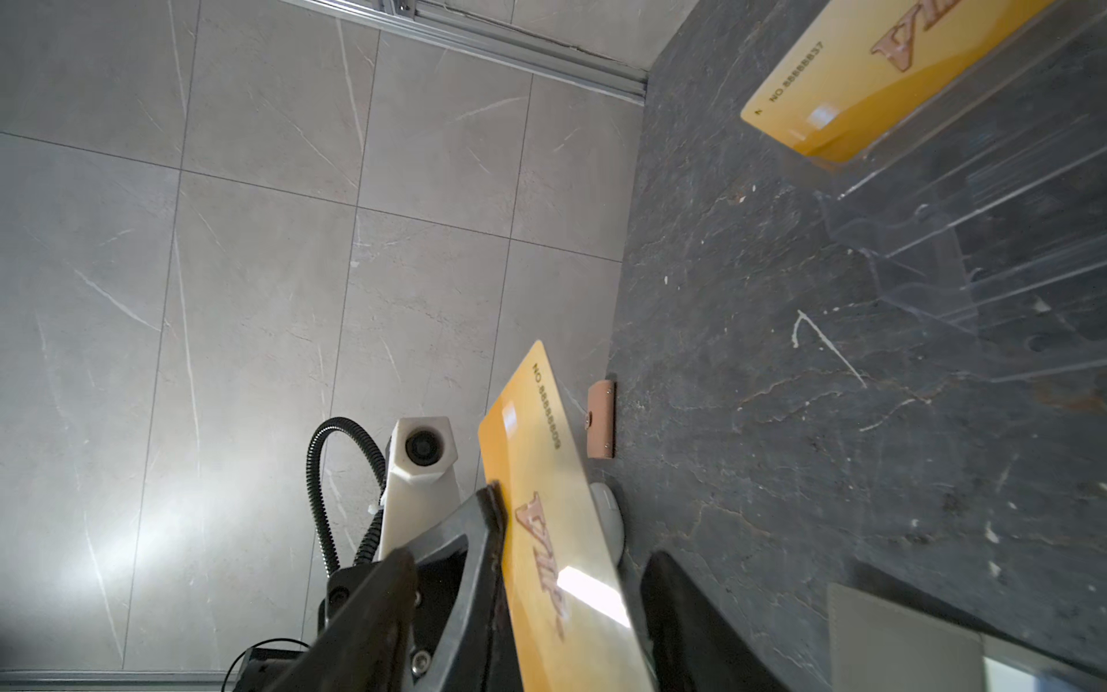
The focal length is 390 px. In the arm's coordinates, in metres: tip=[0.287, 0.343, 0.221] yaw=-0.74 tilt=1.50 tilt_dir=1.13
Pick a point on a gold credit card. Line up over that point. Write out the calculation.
Gold credit card: at (878, 53)
Going straight down, the gripper lands at: (562, 570)
Error right in the image ≈ 0.103 m
Error up in the image ≈ 0.139 m
Image right, in the arm's axes = (cos(yaw), sin(yaw)) = (cos(-0.74), sin(-0.74)) = (0.738, -0.674)
Image up, in the arm's axes = (-sin(yaw), cos(yaw)) = (0.674, 0.738)
Move = error right · image right + error up · image up = 0.103 · (0.738, -0.674) + 0.139 · (0.674, 0.738) = (0.170, 0.033) m
New position = tip + move = (0.287, 0.343) + (0.170, 0.033) = (0.457, 0.376) m
Distance to move = √(0.170² + 0.033²) = 0.173 m
Lined up to begin with (within 0.02 m)? 0.173 ≥ 0.02, so no
